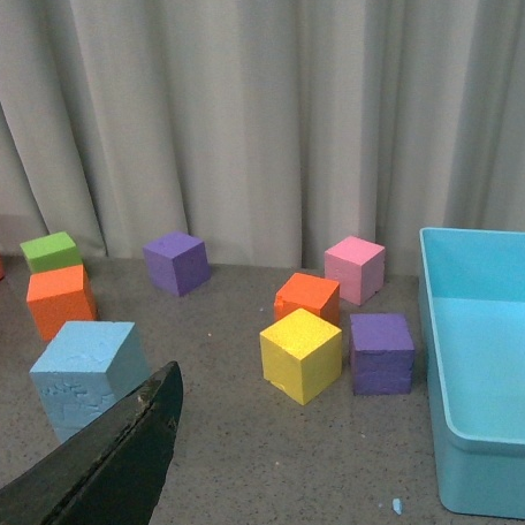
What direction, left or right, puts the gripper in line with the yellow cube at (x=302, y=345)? left
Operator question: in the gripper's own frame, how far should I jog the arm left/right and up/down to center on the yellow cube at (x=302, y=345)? 3.0 cm left, then 21.2 cm down
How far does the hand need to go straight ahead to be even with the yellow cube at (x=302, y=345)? 26.9 cm
